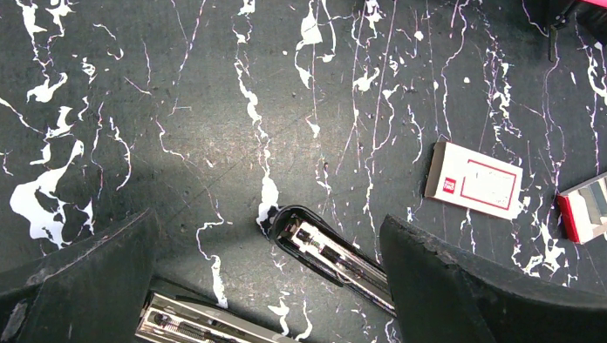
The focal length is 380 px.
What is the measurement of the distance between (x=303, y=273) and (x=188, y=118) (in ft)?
0.389

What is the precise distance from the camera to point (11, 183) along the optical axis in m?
0.184

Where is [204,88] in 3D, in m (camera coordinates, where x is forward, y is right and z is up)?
(0.219, -0.059, 0.049)

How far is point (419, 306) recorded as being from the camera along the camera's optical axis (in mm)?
111

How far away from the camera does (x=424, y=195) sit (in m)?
0.267

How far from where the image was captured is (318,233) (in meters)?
0.213

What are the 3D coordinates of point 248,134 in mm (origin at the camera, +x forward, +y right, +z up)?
(227, -33, 22)

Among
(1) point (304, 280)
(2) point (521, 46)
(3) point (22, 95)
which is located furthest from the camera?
(2) point (521, 46)

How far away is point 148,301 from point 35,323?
127 millimetres

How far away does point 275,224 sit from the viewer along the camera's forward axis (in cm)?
20.7

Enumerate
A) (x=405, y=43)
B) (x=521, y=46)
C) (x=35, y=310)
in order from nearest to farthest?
(x=35, y=310)
(x=405, y=43)
(x=521, y=46)

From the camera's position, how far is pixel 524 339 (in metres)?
0.066

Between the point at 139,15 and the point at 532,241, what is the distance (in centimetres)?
31.7

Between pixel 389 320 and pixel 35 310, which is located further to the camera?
pixel 389 320

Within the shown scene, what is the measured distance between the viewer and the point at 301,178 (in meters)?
0.238

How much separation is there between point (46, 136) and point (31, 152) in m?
0.011

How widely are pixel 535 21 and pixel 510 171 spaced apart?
0.122 m

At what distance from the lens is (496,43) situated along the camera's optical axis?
11.45 inches

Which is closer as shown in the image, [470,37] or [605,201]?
[470,37]

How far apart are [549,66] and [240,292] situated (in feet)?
0.948

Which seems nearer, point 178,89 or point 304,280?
point 178,89

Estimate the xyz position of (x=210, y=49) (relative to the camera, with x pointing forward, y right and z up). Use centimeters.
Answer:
(22.0, -5.5, 7.3)

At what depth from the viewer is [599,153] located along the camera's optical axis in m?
0.324
